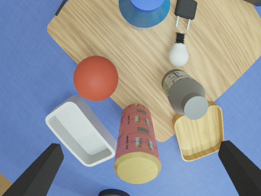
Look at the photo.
- the ball at (96, 78) depth (from camera) (centimeters): 20
- the charger at (185, 10) observed depth (centimeters): 21
- closer to camera (the bulb at (178, 51) vs the tray at (81, 132)): bulb
- depth at the can at (137, 146) (centimeters): 17
